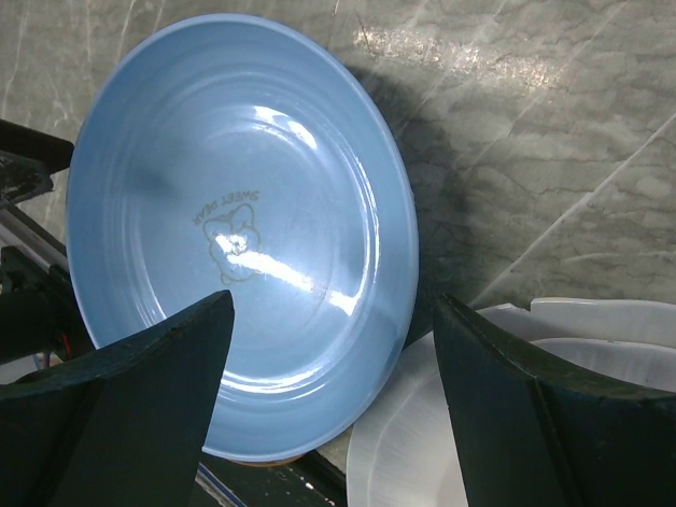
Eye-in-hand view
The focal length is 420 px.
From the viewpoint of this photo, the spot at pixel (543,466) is 7 centimetres away.
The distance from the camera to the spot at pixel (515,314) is 14 centimetres.
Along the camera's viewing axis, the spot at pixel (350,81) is 15 centimetres out.
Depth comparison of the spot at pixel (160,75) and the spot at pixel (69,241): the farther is the spot at pixel (69,241).
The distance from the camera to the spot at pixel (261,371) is 21 centimetres.
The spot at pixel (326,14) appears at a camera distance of 20 centimetres.
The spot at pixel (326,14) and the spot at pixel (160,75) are 8 centimetres apart.
